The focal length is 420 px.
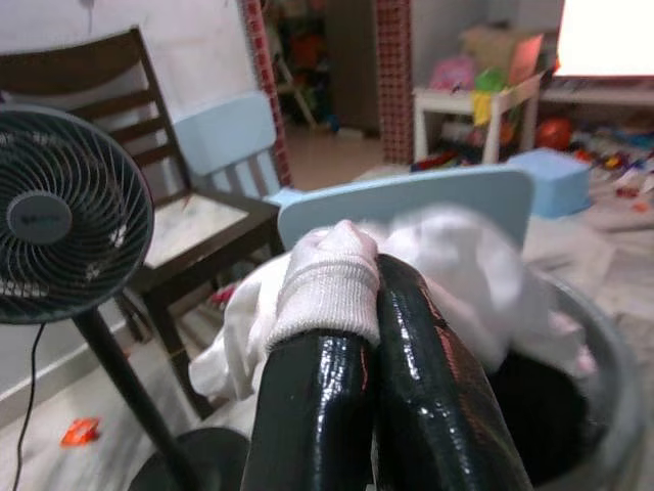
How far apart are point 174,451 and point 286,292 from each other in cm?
90.5

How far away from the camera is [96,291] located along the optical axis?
540mm

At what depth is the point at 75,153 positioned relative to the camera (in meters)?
0.499

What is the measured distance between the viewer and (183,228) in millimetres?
1036

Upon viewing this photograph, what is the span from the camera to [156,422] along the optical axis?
779 mm

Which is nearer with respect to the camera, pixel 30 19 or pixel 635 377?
pixel 635 377

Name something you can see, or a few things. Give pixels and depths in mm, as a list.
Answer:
- white garment (327, 281): 70 mm

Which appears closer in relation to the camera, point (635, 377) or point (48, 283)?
point (635, 377)

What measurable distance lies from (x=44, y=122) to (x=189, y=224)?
582 mm

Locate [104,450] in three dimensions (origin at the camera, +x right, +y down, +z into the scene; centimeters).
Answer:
(-56.1, 50.7, 101.9)

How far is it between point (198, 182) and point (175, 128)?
184 millimetres

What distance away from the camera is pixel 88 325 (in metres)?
0.649

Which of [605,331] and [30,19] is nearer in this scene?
[605,331]

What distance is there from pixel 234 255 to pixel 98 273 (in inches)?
16.90

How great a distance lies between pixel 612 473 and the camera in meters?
0.304

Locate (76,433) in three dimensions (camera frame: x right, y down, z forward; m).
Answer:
(-0.661, 0.484, 1.064)

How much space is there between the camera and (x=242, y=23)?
1352 millimetres

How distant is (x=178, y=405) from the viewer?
111.0 centimetres
